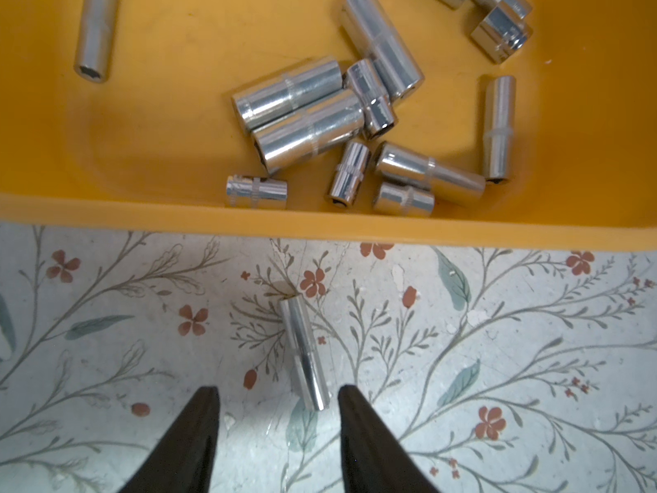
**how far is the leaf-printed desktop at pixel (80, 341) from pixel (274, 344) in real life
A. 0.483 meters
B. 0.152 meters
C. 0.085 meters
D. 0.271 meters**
C.

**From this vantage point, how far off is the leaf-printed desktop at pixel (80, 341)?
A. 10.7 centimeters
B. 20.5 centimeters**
A.

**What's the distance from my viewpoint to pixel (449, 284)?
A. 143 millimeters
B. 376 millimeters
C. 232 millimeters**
A.

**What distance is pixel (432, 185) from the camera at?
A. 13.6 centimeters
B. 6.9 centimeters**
A.

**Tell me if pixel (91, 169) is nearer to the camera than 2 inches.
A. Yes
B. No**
B.

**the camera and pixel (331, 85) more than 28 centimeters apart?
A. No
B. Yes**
A.

